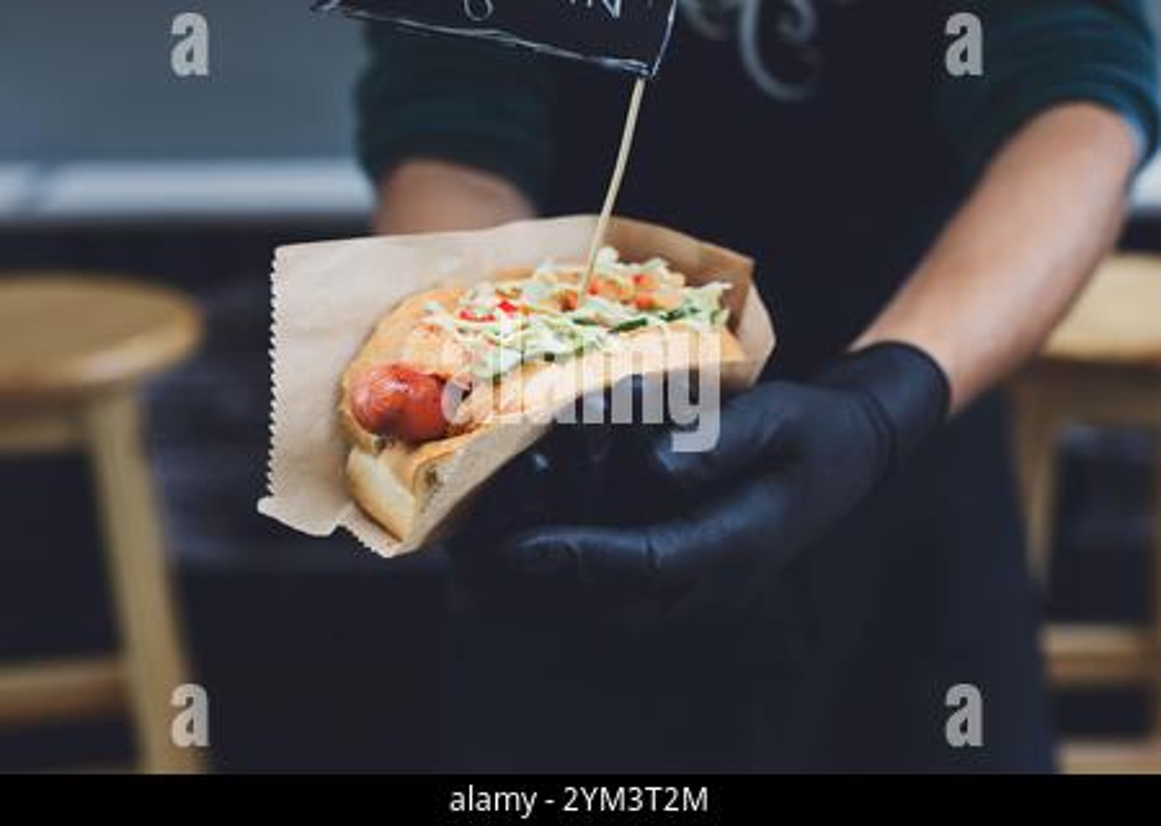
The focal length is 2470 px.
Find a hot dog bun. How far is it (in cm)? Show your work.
Pixel: (491, 403)
Edge pixels: (347, 434), (728, 331)
Size in pixels = sqrt((728 - 347)^2 + (434 - 331)^2) = 395 px
True size: about 15.8 cm
Distance = focal length * true size / size in pixels = 2470 * 15.8 / 395 = 98.8 cm
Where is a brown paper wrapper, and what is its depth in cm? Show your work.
Pixel: (372, 290)
Edge pixels: (274, 414), (739, 254)
Size in pixels = sqrt((739 - 274)^2 + (414 - 254)^2) = 492 px
True size: about 20.3 cm
Distance = focal length * true size / size in pixels = 2470 * 20.3 / 492 = 101.9 cm
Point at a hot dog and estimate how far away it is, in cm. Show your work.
Pixel: (512, 365)
Edge pixels: (347, 432), (723, 282)
Size in pixels = sqrt((723 - 347)^2 + (432 - 282)^2) = 405 px
True size: about 16.2 cm
Distance = focal length * true size / size in pixels = 2470 * 16.2 / 405 = 98.8 cm
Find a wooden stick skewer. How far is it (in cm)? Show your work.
Pixel: (615, 184)
Edge pixels: (581, 300), (643, 78)
Size in pixels = sqrt((643 - 581)^2 + (300 - 78)^2) = 230 px
True size: about 9.0 cm
Distance = focal length * true size / size in pixels = 2470 * 9.0 / 230 = 96.7 cm
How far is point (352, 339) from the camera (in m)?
1.025
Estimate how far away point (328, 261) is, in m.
1.014
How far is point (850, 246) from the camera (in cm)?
124.0
